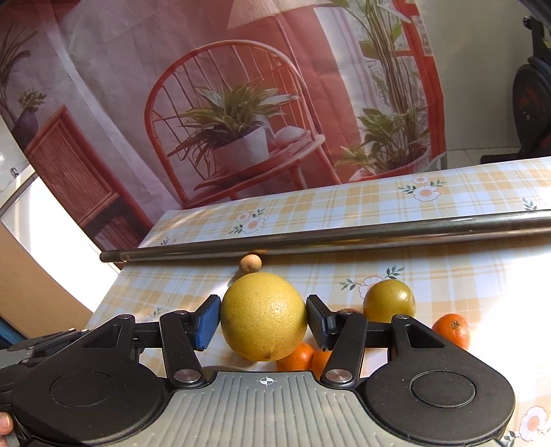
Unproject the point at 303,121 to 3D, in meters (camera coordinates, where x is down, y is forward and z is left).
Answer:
(-0.310, 0.615, -0.105)

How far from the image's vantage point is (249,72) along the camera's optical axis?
51.1cm

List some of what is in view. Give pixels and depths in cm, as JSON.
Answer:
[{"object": "pipe", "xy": [344, 237], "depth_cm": 27.2}, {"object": "large yellow citrus", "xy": [263, 316], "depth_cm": 12.0}]

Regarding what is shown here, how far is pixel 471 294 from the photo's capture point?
0.177 m

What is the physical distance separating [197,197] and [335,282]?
19.94 inches

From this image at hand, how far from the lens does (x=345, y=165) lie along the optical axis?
72.0 centimetres

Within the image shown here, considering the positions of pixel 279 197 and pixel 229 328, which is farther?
pixel 279 197

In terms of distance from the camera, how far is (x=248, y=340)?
0.390 feet

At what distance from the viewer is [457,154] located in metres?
0.971

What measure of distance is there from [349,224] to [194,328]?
0.267 m

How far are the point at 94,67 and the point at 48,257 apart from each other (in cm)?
90.0

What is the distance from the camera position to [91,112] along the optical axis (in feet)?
1.512

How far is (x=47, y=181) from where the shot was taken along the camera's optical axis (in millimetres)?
509

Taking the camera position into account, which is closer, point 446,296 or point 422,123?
point 446,296

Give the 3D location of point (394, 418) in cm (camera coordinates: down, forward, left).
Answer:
(3.8, 3.9, -2.8)

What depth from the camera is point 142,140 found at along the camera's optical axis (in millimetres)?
546

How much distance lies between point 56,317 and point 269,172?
1128 millimetres

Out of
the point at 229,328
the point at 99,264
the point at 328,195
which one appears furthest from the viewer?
the point at 99,264
